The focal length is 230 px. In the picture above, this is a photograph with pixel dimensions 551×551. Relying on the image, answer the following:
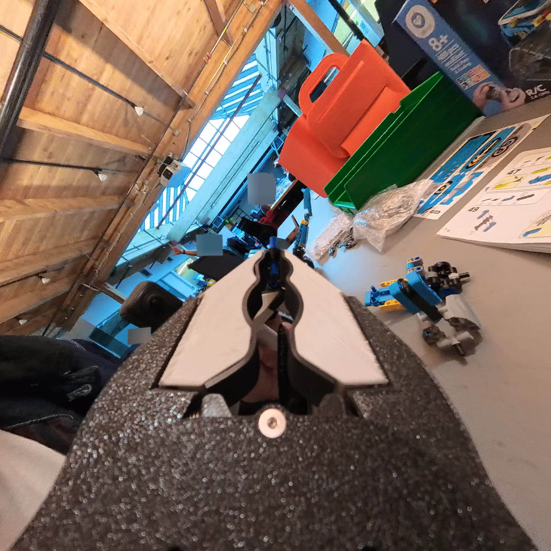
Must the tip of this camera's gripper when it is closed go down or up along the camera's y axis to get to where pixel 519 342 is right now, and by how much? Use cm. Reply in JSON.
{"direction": "down", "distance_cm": 6.2}

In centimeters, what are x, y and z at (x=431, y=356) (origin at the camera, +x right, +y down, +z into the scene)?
(13.9, 7.3, 20.7)

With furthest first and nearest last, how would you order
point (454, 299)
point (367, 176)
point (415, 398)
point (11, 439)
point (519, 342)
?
point (367, 176), point (11, 439), point (454, 299), point (519, 342), point (415, 398)

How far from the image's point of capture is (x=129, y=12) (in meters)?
2.64

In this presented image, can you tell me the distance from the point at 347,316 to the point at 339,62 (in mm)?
794

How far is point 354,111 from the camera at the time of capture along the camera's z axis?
609mm

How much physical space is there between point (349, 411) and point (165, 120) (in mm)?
5716

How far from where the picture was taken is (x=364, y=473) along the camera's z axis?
0.144 ft

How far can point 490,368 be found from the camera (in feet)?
0.55

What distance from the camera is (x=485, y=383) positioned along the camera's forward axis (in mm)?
163

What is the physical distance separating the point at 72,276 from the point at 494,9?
6445mm

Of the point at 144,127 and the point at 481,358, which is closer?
the point at 481,358

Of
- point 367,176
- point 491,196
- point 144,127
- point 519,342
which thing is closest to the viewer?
point 519,342

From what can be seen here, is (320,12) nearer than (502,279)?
No

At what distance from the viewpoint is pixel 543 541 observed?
0.11m

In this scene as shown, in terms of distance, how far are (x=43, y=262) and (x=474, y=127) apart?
17.518ft

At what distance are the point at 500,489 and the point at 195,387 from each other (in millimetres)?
182

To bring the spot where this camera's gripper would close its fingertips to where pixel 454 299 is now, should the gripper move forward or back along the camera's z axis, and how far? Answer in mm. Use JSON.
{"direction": "forward", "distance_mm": 45}

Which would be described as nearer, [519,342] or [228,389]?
[228,389]

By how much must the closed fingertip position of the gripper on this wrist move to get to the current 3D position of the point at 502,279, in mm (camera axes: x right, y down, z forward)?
(199, 18, 49)

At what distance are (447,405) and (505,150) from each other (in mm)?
411

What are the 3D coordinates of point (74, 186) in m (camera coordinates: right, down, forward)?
(-3.171, -1.405, 3.646)

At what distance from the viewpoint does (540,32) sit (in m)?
0.26

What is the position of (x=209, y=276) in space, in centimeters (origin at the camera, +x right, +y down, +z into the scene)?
(-35.3, 0.5, 124.1)

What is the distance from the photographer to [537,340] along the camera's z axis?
156mm

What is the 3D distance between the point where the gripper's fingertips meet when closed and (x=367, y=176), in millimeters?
394

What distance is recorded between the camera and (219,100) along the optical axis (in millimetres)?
4417
